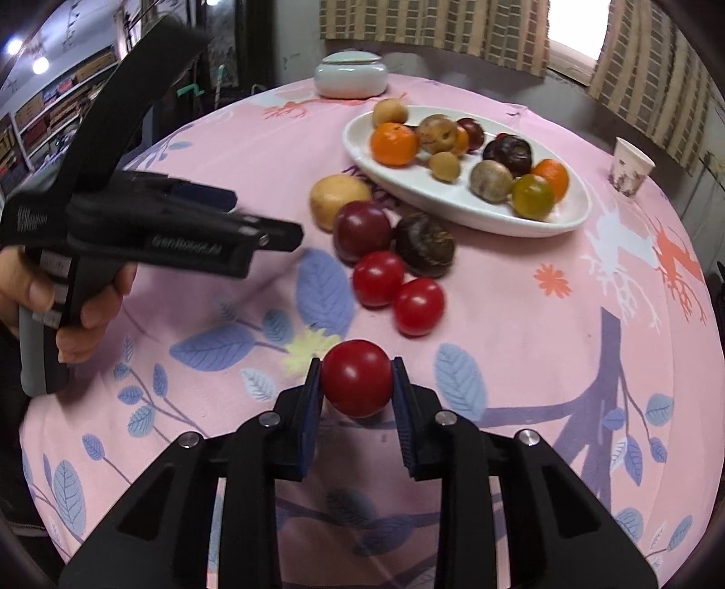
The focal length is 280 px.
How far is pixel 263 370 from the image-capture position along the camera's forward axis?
138mm

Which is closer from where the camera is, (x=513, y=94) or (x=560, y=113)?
(x=560, y=113)

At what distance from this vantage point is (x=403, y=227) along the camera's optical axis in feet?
0.541

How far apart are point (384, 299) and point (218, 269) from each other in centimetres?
8.7

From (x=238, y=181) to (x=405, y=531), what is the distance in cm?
30.3

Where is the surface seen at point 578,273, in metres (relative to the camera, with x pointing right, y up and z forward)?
(0.179, 0.018, 0.175)

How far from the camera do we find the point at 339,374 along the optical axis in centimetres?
10.5

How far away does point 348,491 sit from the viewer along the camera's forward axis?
0.335ft

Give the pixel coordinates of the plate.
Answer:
(453,199)

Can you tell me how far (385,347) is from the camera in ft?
0.480

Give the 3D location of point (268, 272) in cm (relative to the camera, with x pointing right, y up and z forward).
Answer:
(-6.0, 1.6, 17.7)

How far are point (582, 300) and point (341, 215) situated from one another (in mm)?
186

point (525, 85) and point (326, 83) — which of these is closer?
point (326, 83)

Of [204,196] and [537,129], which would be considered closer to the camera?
[204,196]

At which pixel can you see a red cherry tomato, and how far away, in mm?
[356, 378], 103 mm

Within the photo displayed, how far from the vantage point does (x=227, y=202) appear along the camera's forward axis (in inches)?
7.87

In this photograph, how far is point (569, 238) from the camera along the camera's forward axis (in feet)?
0.651

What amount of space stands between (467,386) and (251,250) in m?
0.122

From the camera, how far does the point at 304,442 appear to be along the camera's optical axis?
0.072 meters
